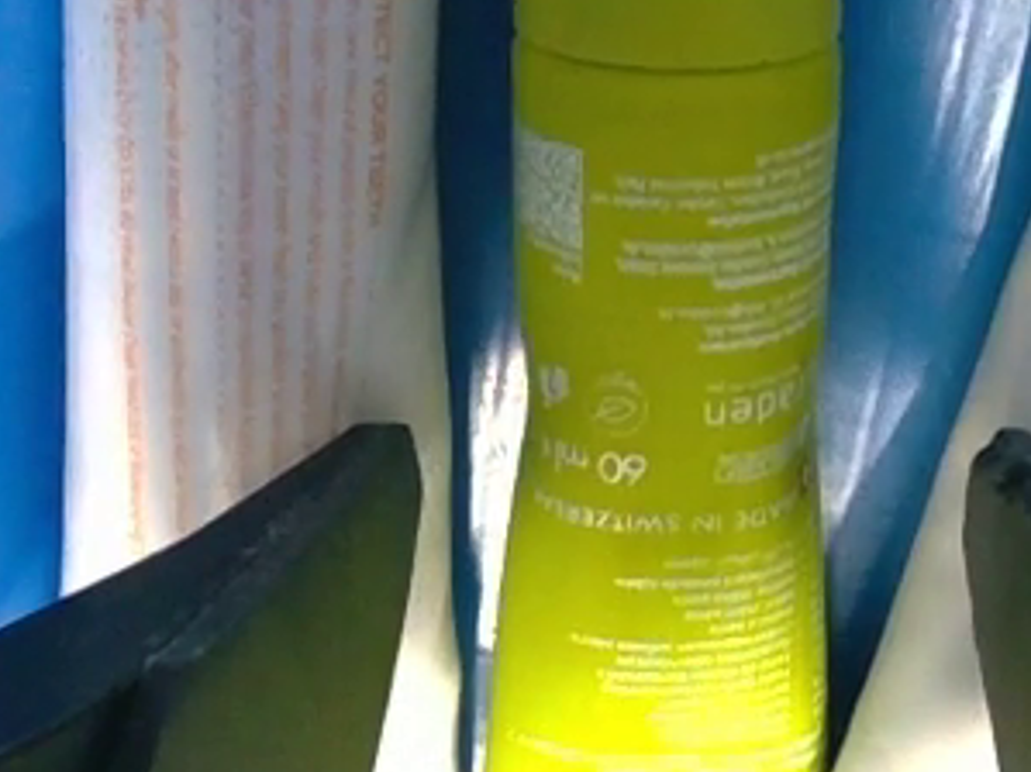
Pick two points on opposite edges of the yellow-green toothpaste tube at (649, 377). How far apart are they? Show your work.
Real size ≈ 2.7 cm
Edges: (527, 373), (810, 384)
Size in the image = sqrt((810 - 527)^2 + (384 - 373)^2) = 283 px
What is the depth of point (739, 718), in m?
0.157
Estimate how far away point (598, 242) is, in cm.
13.2
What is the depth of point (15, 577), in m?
0.164
